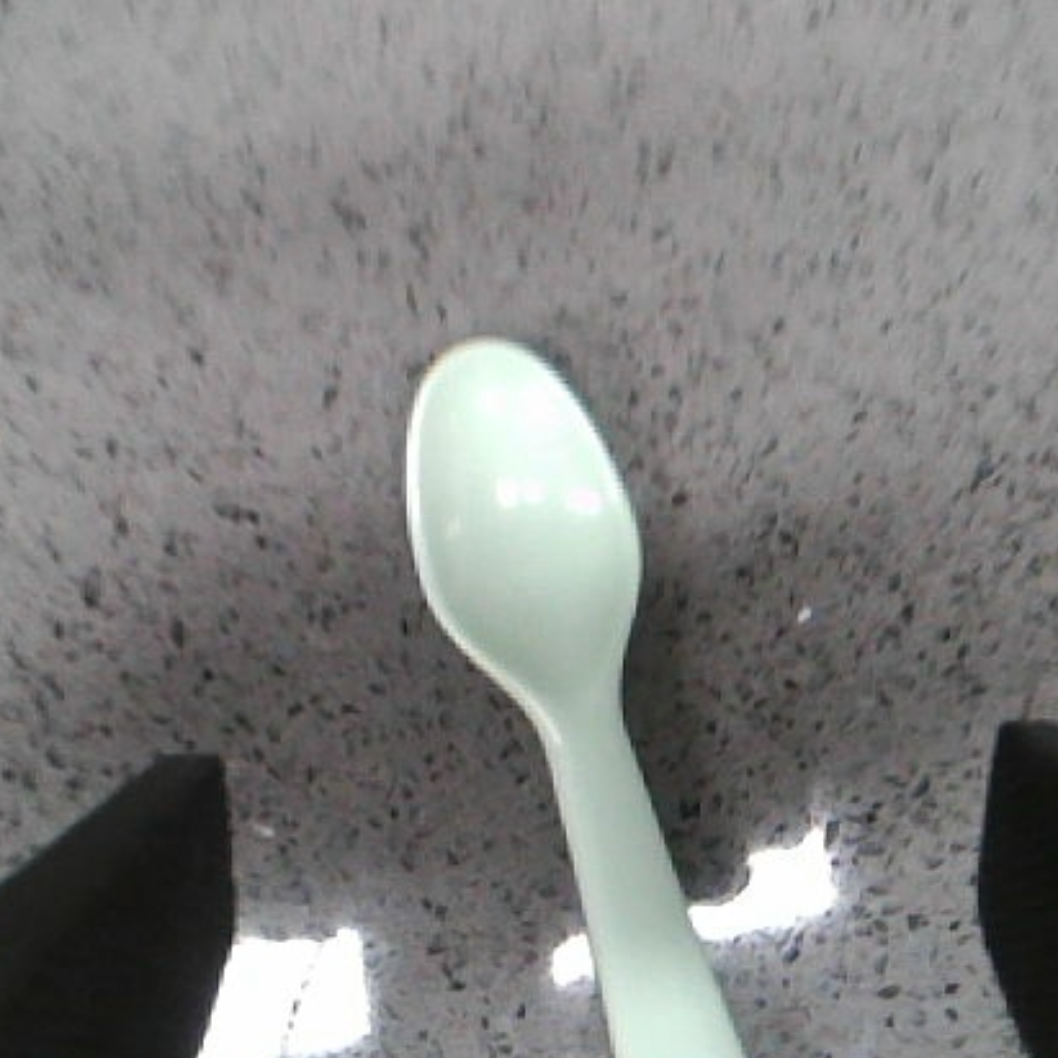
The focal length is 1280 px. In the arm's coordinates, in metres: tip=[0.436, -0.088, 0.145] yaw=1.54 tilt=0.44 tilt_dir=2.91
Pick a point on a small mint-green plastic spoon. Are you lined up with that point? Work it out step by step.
Small mint-green plastic spoon: at (531, 518)
Where the gripper would land: (539, 727)
Gap right in the image ≈ -0.001 m
Gap up in the image ≈ 0.032 m
Image right, in the arm's axes = (cos(yaw), sin(yaw)) = (cos(1.54), sin(1.54)) = (0.031, 1.000)
Image up, in the arm's axes = (-sin(yaw), cos(yaw)) = (-1.000, 0.031)
Move = gap right × image right + gap up × image up = -0.001 × (0.031, 1.000) + 0.032 × (-1.000, 0.031) = (-0.032, 0.000) m
New position = tip + move = (0.436, -0.088) + (-0.032, 0.000) = (0.404, -0.088) m
Length of the move = √((-0.032)² + 0.000²) = 0.032 m
Lined up (within 0.02 m)? 0.032 ≥ 0.02, so no
